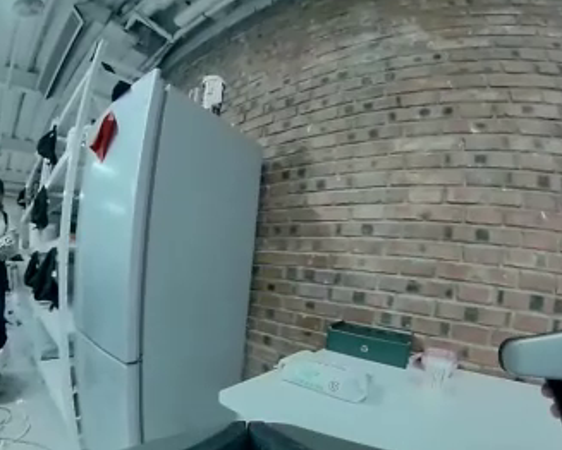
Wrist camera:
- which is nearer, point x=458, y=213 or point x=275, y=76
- Point x=458, y=213
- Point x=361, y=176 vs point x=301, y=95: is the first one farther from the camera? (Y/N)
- N
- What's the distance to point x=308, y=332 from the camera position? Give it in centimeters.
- 96.3 cm
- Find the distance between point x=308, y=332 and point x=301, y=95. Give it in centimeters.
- 105.8 cm
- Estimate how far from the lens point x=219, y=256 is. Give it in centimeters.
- 91.1 cm
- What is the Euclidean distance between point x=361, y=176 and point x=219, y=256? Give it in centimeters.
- 60.5 cm
